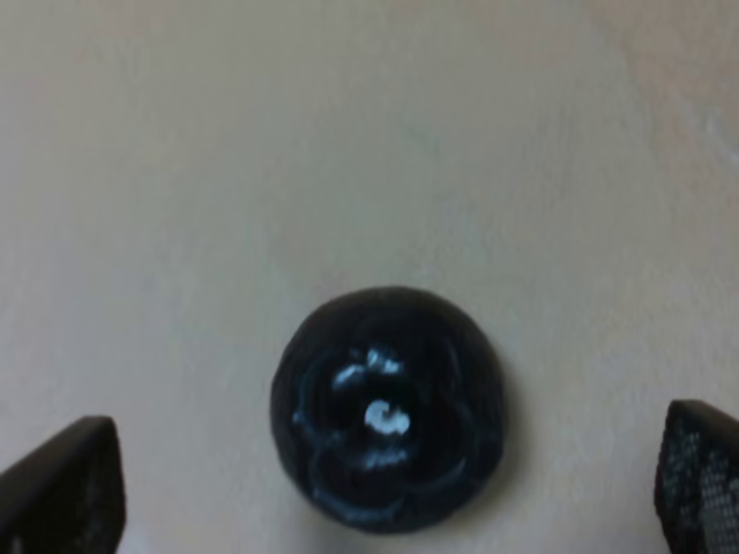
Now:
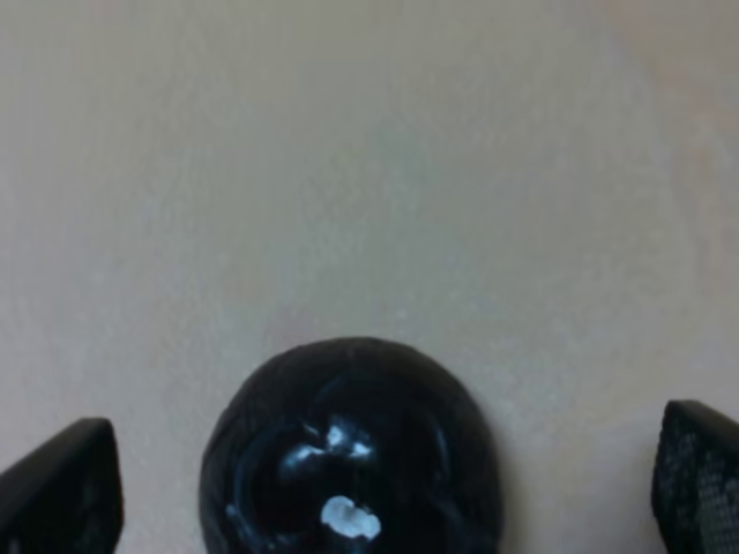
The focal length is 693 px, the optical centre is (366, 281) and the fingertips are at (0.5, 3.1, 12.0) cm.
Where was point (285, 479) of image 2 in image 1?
[337, 390]
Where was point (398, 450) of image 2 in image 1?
[422, 365]
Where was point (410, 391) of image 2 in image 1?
[429, 321]
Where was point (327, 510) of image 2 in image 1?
[369, 412]
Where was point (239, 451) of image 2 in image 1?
[300, 374]
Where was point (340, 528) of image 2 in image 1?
[379, 426]
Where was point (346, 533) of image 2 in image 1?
[384, 430]
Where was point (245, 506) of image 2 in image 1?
[307, 412]
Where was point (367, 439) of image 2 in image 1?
[396, 357]
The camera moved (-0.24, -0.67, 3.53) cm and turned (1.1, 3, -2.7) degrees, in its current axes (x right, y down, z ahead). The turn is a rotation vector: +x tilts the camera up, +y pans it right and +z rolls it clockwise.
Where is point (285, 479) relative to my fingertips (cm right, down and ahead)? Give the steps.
Match in image 1: (337, 390)
Lens distortion: small
Without the rotation = (337, 390) rotated by (-1.1, -3, 2.7) degrees = (295, 402)
Parallax in y = 402 − 479 = -77 px
Pixels from centre = 402 − 281 = 121 px
Depth = (focal length × move down − pixels from centre × move ahead) / parallax = (693 × (-0.67) − 121 × 3.53) / (-77) = (-464.31 − 427.13) / (-77) = -891.44 / (-77) = 11.6 cm
Right of the camera = (x − centre x) × depth / focal length = (285 − 366) × 11.6 / 693 = -1.4 cm
Down from the camera = (y − centre y) × depth / focal length = (479 − 281) × 11.6 / 693 = 3.3 cm
From the fingertips = (right, down, depth) − fingertips = (-1.4, 3.3, 11.6) − (0.5, 3.1, 12.0) = (-1.9, 0.2, -0.4) cm
Between the fingers? yes
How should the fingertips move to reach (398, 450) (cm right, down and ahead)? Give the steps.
Match in image 1: (422, 365)
Lens distortion: small
Without the rotation = (422, 365) rotated by (-1.1, -3, 2.7) degrees = (381, 380)
Parallax in y = 380 − 450 = -70 px
Pixels from centre = 380 − 281 = 99 px
Depth = (focal length × move down − pixels from centre × move ahead) / parallax = (693 × (-0.67) − 99 × 3.53) / (-70) = (-464.31 − 349.47) / (-70) = -813.78 / (-70) = 11.6 cm
Right of the camera = (x − centre x) × depth / focal length = (398 − 366) × 11.6 / 693 = 0.5 cm
Down from the camera = (y − centre y) × depth / focal length = (450 − 281) × 11.6 / 693 = 2.8 cm
From the fingertips = (right, down, depth) − fingertips = (0.5, 2.8, 11.6) − (0.5, 3.1, 12.0) = (0.0, -0.3, -0.4) cm
Between the fingers? yes
